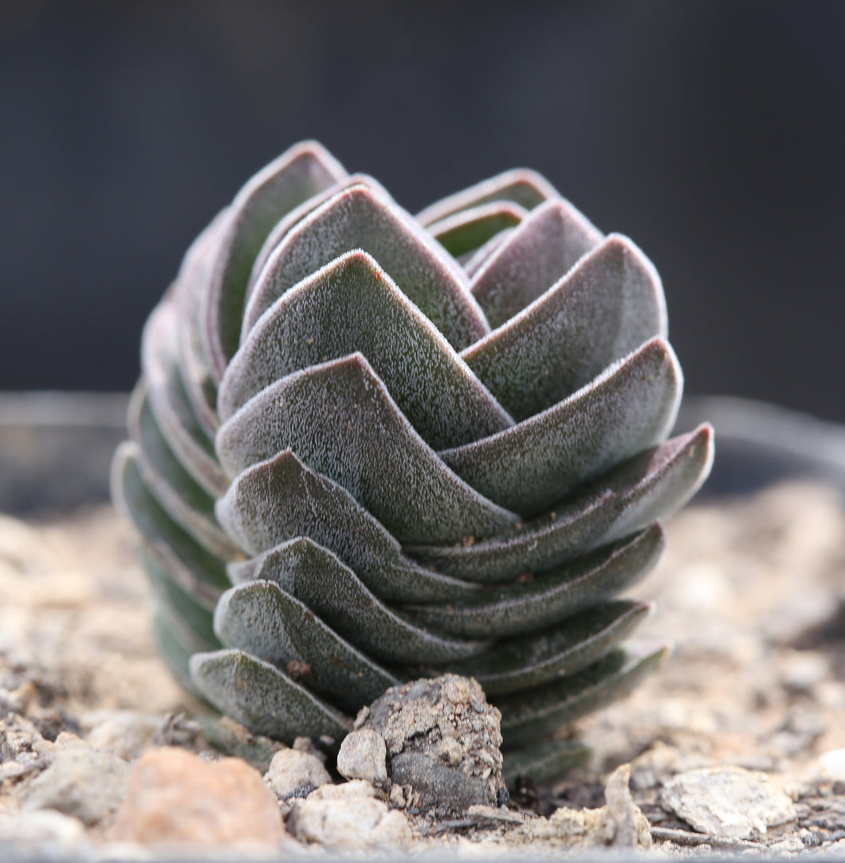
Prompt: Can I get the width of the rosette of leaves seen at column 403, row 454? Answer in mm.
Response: Approximately 37 mm

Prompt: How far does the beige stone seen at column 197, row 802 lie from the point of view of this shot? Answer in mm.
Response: Approximately 70 mm

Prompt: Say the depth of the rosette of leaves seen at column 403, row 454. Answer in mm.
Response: Approximately 82 mm

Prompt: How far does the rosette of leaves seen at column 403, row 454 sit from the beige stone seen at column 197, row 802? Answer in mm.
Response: Approximately 24 mm

